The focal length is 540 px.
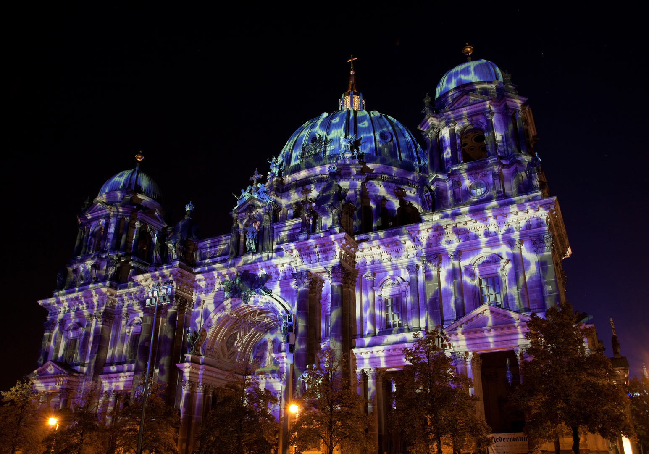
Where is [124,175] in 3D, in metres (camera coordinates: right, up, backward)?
(-22.11, 5.75, -59.53)

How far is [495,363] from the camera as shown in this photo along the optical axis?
1614 inches

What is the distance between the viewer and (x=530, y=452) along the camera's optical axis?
2625 centimetres

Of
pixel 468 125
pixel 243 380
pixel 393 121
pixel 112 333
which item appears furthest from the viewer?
pixel 393 121

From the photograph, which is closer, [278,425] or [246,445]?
[246,445]

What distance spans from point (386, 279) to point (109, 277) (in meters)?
27.9

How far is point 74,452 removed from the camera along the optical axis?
3544 cm

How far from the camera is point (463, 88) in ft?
132

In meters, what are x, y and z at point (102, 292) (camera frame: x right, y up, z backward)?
(-20.89, -6.18, -50.50)

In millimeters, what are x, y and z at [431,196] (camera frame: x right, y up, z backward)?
(7603, 2140, -38281)

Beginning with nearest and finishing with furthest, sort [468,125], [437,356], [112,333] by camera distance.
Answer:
[437,356] < [468,125] < [112,333]

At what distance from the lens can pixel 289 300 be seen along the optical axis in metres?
41.5

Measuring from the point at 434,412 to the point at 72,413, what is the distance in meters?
29.6

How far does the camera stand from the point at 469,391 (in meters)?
31.1

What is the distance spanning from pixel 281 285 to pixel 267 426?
12.8 metres

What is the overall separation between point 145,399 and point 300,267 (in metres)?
14.2

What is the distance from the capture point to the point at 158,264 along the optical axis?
47.9m

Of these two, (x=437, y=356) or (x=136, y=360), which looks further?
(x=136, y=360)

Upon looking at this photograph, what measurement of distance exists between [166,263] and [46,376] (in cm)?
1485

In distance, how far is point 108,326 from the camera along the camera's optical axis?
49656mm

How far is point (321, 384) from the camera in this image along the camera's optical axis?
3002 centimetres

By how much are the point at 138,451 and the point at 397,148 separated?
40.3 metres
